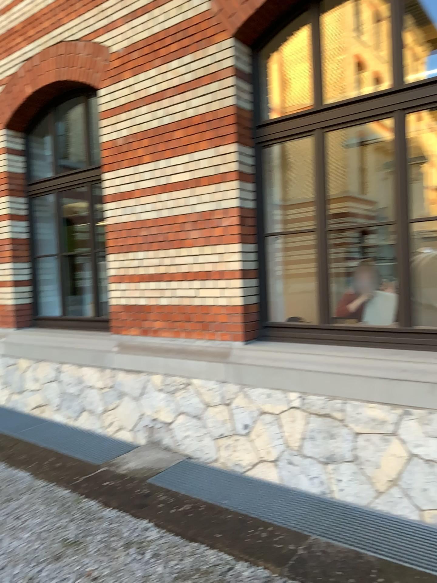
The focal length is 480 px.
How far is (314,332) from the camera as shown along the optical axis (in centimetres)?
366

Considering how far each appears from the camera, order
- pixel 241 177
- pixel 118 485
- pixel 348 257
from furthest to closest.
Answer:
pixel 348 257
pixel 241 177
pixel 118 485

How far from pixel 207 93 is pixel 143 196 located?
1.05 metres

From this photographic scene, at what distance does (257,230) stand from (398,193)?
1.11 m

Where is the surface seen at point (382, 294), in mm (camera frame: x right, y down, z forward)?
(1310, 69, 3836)

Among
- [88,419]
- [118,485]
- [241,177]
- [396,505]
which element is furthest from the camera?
[88,419]

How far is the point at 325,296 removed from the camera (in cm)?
363

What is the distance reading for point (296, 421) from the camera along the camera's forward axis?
3.41 meters

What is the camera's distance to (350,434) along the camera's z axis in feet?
10.4

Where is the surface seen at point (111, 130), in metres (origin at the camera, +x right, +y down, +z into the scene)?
(-1.00, -1.47, 4.57)

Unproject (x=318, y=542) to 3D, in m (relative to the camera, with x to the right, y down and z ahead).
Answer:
(0.56, 1.43, 2.69)

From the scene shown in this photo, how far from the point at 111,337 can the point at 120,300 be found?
1.20ft

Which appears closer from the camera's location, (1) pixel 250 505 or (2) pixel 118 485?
(1) pixel 250 505

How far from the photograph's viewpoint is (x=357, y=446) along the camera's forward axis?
10.3 feet

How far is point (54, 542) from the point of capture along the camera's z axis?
9.27 feet

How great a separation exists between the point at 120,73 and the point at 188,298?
223 cm

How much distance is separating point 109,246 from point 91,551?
272 cm

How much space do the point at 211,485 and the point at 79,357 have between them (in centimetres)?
209

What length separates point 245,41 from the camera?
3820 mm

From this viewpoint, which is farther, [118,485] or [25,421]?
[25,421]

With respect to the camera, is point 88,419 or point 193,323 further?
point 88,419

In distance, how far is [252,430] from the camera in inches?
143

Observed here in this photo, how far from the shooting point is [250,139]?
3.85m
